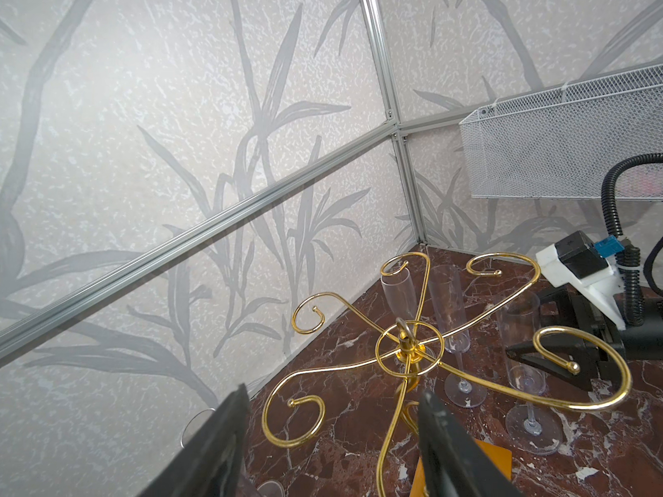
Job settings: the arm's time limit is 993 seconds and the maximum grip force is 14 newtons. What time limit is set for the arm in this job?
The time limit is 993 seconds.
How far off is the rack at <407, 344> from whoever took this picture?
9.2 inches
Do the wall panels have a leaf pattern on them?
Yes, they are decorated with large grey leaves.
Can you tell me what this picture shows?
A gold-coloured metal stand with curled arms sits among clear stemmed glasses on a dark marbled surface, with a robot gripper at the right and leaf-patterned panels behind.
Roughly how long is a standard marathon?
A standard marathon is about 42.2 kilometres long.
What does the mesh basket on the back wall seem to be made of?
It seems to be made of white-coated metal mesh.
